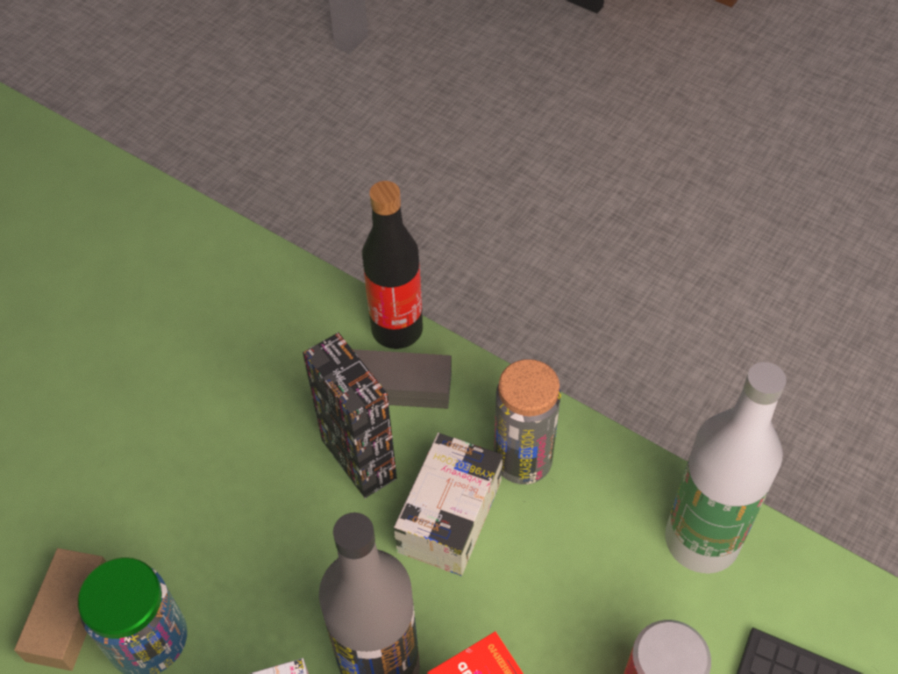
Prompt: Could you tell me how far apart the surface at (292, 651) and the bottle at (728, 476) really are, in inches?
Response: 18

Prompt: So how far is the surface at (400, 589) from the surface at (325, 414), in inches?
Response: 11

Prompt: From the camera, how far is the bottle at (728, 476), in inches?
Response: 38

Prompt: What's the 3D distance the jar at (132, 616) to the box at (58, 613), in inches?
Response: 5

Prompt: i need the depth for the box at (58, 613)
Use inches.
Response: 42

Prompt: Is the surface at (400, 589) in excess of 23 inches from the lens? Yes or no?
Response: yes

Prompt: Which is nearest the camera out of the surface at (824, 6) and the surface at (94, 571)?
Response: surface at (94, 571)

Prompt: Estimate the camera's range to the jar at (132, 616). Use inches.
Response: 39

